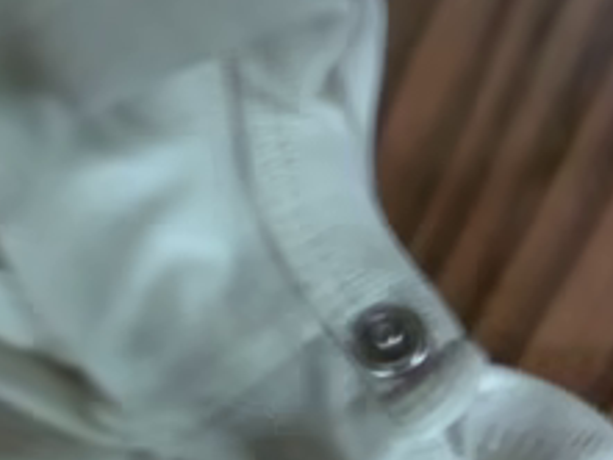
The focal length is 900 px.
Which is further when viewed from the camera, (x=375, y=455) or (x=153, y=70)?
(x=375, y=455)

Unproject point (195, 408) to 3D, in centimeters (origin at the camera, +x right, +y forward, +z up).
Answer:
(-1.5, 12.1, -2.4)

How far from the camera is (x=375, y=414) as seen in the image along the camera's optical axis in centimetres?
12.2

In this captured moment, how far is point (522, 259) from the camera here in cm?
13.8

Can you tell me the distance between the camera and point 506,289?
0.139m

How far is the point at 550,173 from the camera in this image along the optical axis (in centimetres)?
13.3

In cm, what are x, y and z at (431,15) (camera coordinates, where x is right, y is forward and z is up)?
(1.6, 12.4, 2.9)

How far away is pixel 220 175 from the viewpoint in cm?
11.9

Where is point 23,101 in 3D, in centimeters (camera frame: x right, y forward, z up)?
(-3.3, 10.2, 1.5)

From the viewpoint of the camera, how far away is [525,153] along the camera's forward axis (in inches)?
5.20

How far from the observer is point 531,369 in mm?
144

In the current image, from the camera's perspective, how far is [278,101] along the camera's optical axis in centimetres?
11.8

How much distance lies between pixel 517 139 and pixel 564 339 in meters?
0.032

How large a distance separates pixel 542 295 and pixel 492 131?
2.6cm

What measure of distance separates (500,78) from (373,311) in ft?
0.117

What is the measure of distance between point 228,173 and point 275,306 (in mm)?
19

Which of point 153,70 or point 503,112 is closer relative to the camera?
point 153,70

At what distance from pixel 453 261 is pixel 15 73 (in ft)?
0.228

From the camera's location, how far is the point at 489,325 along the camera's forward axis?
0.141 m

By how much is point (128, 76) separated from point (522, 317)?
75 mm
